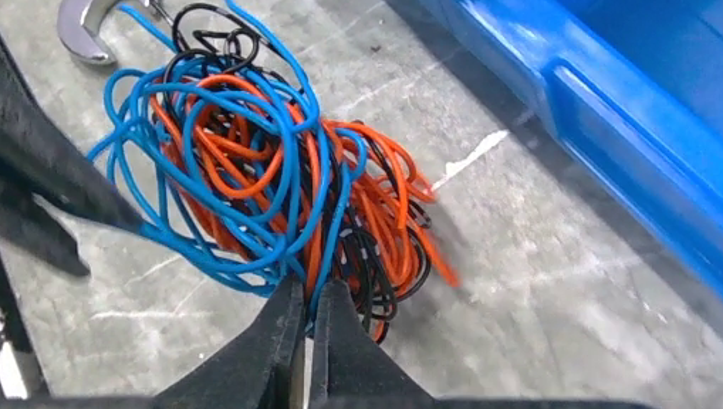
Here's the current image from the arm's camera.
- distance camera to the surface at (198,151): 145mm
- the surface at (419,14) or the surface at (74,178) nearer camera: The surface at (74,178)
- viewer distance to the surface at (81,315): 231mm
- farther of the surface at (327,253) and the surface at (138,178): The surface at (138,178)
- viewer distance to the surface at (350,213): 154mm
